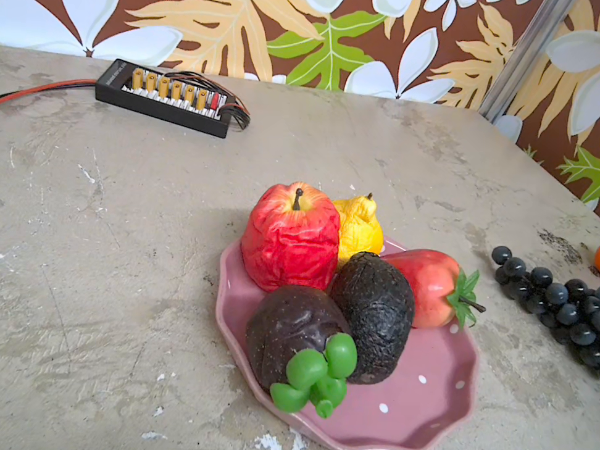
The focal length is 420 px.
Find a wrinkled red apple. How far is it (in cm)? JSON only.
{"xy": [289, 241], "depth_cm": 26.2}
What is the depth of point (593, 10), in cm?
67.9
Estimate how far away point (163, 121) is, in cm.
44.0
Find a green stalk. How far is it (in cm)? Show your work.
Position in the image: (308, 368)
Opposite edges: (293, 412), (347, 334)
Size in pixels = √((347 − 293)² + (412 − 334)²) = 95 px
Real size ≈ 4.7 cm
Distance from the camera = focal length × real size ÷ size in pixels = 420 × 4.7 ÷ 95 = 20.8 cm
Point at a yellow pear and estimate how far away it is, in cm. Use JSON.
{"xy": [361, 225], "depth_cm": 31.6}
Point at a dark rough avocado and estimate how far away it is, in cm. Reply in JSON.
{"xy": [373, 317], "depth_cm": 25.1}
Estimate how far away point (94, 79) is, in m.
0.431
